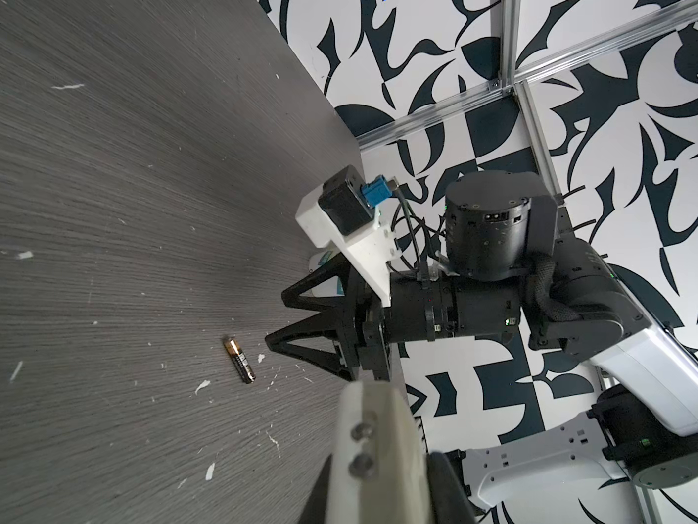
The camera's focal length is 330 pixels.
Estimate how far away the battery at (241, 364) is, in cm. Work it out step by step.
True span ≈ 4.5 cm
Endpoints: (227, 337), (251, 382)
Span in pixels = √((251 - 227)² + (382 - 337)²) = 51 px
Distance = focal length · true span / span in pixels = 330 · 4.5 / 51 = 29.1 cm
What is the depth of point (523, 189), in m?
0.213
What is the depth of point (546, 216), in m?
0.215
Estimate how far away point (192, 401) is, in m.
0.254
